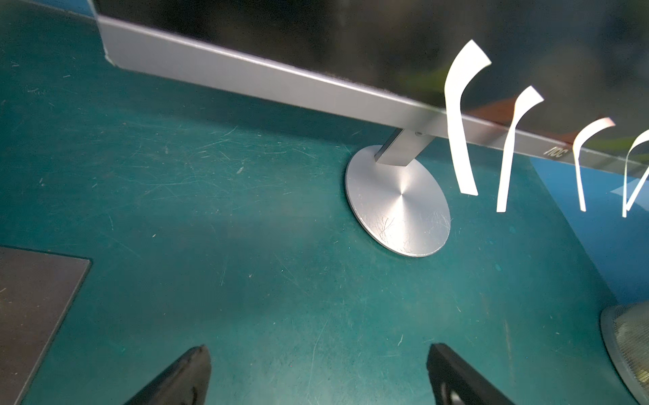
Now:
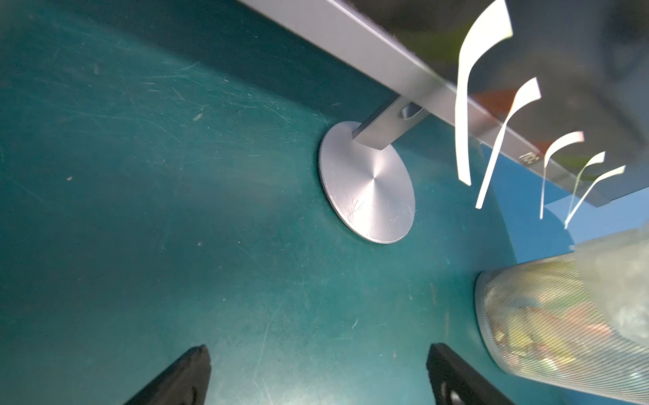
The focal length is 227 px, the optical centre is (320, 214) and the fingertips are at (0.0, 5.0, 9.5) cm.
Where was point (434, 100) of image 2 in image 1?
[433, 125]
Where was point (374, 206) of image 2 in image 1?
[405, 220]
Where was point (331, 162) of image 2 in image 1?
[357, 186]
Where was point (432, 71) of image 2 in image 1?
[425, 104]
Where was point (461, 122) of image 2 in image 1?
[457, 139]
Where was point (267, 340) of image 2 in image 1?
[315, 359]
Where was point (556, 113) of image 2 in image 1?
[570, 107]
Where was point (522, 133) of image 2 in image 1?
[538, 132]
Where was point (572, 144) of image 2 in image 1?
[603, 130]
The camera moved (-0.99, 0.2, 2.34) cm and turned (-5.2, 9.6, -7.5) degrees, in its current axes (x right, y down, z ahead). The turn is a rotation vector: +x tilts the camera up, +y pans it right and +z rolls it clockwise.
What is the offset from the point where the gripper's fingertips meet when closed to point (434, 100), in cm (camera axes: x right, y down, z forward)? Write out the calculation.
In image 1: (433, 125)
Lens distortion: small
Without the rotation = (433, 125) rotated by (5.2, -9.6, 7.5) degrees = (403, 120)
Shift in x = 403 − 434 = -31 px
Pixels from centre = 403 − 320 = 83 px
Depth = (focal length × move right − pixels from centre × move ahead) ÷ shift = (227 × (-0.99) − 83 × 2.34) ÷ (-31) = (-224.73 − 194.22) ÷ (-31) = -418.95 ÷ (-31) = 13.5 cm
Right of the camera ≈ 6.8 cm
Down from the camera ≈ -6.4 cm
From the fingertips = (right, down, depth) − fingertips = (6.8, -6.4, 13.5) − (0.0, 5.0, 9.5) = (6.8, -11.4, 4.0) cm
Between the fingers? no
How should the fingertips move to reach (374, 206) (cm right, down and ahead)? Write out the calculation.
In image 1: (405, 220)
Lens distortion: small
Without the rotation = (405, 220) rotated by (5.2, -9.6, 7.5) degrees = (364, 208)
Shift in x = 364 − 374 = -10 px
Pixels from centre = 364 − 320 = 44 px
Depth = (focal length × move right − pixels from centre × move ahead) ÷ shift = (227 × (-0.99) − 44 × 2.34) ÷ (-10) = (-224.73 − 102.96) ÷ (-10) = -327.69 ÷ (-10) = 32.8 cm
Right of the camera = (x − centre x) × depth ÷ focal length = (374 − 320) × 32.8 ÷ 227 = 7.8 cm
Down from the camera = (y − centre y) × depth ÷ focal length = (206 − 214) × 32.8 ÷ 227 = -1.2 cm
From the fingertips = (right, down, depth) − fingertips = (7.8, -1.2, 32.8) − (0.0, 5.0, 9.5) = (7.8, -6.2, 23.3) cm
Between the fingers? no
